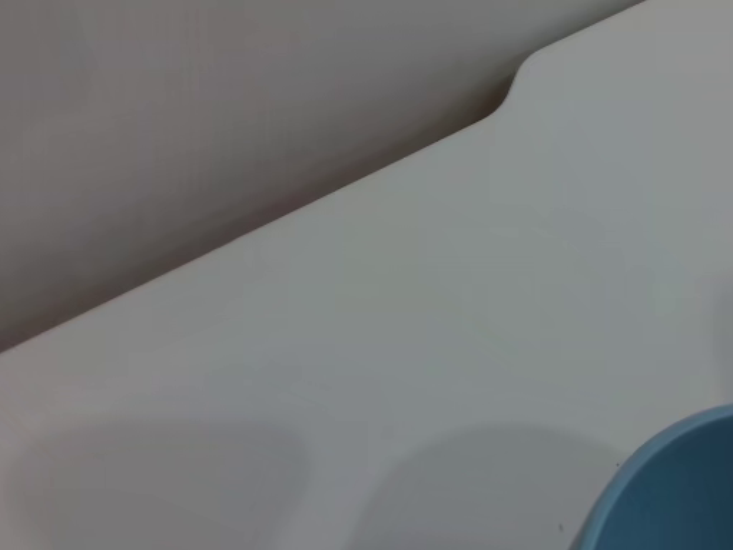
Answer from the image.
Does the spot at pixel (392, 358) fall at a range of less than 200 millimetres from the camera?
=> no
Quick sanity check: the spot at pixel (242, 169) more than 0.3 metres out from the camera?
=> yes
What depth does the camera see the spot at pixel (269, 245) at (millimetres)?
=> 391 millimetres
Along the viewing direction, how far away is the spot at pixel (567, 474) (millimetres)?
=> 342 millimetres
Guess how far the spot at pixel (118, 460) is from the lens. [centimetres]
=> 32.4 centimetres
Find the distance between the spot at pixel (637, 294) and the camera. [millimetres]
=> 396 millimetres
